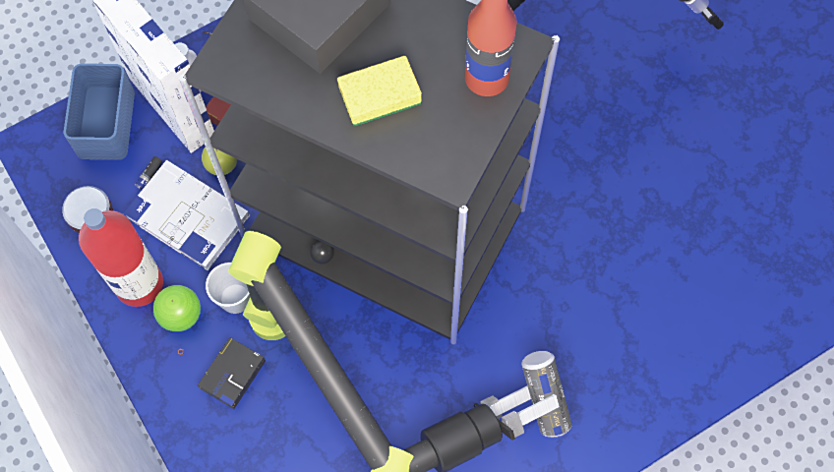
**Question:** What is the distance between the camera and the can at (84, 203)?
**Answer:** 2.2 meters.

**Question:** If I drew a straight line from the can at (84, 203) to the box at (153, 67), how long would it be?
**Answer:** 0.3 meters.

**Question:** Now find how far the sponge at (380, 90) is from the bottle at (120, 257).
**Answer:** 0.6 meters.

